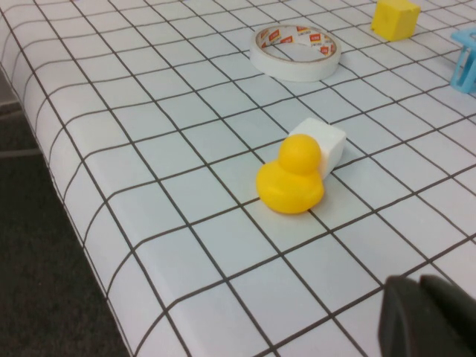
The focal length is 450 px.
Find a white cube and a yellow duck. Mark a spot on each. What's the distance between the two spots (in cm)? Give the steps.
White cube: pixel (322, 142), depth ~ 31.4 cm
Yellow duck: pixel (292, 178), depth ~ 29.4 cm
Difference in the image plane ~ 3.5 cm
Depth difference = 31.4 - 29.4 = 2.0 cm
Distance = sqrt(difference in the image plane**2 + depth difference**2) = sqrt(3.5**2 + 2.0**2) = 4.0 cm
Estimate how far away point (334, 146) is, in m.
0.31
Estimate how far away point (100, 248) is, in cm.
28.9
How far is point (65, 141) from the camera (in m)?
0.34
